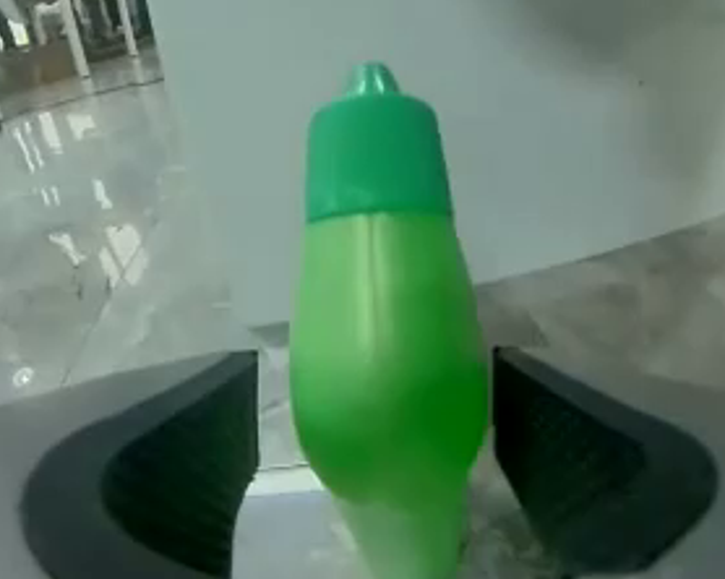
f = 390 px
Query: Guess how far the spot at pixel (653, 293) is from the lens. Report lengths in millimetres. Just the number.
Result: 314
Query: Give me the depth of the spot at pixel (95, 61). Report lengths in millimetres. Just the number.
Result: 2980
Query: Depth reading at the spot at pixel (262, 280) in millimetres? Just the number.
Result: 328
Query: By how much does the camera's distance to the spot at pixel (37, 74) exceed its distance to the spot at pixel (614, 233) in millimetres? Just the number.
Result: 2037
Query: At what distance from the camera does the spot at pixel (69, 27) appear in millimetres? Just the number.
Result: 1878
